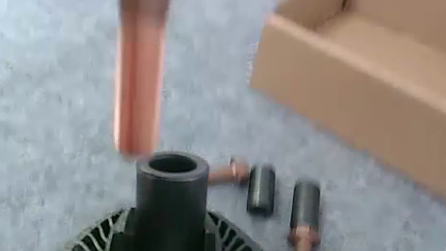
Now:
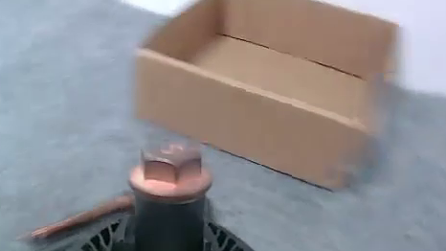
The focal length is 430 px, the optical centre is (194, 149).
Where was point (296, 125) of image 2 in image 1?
[432, 125]
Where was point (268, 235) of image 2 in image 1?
[376, 238]
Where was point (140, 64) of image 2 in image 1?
[264, 32]
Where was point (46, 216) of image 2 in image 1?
hidden
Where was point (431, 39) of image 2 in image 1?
out of view
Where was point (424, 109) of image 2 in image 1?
out of view
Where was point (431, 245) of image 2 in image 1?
out of view
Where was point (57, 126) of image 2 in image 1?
[169, 85]
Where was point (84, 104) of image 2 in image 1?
[198, 67]
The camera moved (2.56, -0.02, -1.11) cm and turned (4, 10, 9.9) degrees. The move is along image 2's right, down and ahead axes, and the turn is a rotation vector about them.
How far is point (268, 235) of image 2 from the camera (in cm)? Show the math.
Same point in image 1: (376, 238)
Lens distortion: small
Corrected for the turn = (376, 238) rotated by (-4, -10, -9.9) degrees = (309, 238)
Disparity in x = 309 - 268 = 41 px
Pixels from centre = 309 - 194 = 115 px
Depth = (focal length * move right - pixels from centre * move ahead) / disparity = (430 * 2.56 - 115 * (-1.11)) / 41 = (1100.8 - (-127.65)) / 41 = 1228.45 / 41 = 30.0 cm
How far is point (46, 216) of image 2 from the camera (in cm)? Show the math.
Same point in image 1: hidden, so can't triangulate
Depth by eye ≈ 29.9 cm
